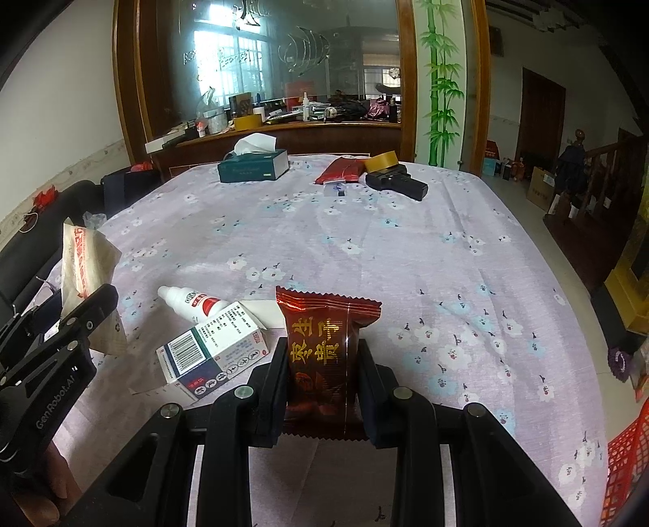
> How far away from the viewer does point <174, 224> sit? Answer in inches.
15.1 inches.
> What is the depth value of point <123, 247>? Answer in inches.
13.6 inches.
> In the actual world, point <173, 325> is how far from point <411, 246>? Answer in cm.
27.6 centimeters.
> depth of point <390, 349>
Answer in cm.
18.2 centimeters.
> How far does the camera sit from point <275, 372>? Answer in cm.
9.1 centimeters.
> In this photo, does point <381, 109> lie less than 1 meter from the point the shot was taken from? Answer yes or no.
Yes.
